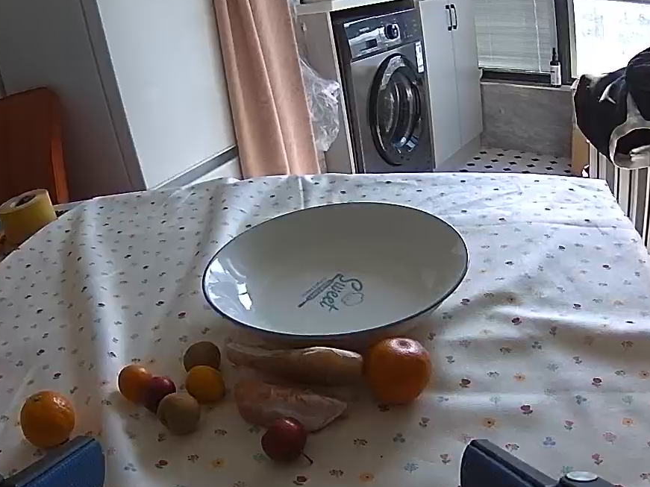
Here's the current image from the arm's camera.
To slide the dark red plum toward the big orange at (398, 370), which way do I push it, left or right, from the camera's view?
Answer: right
Reading the image from its left edge, does the dark red plum come later than the big orange at (398, 370)?
Answer: no
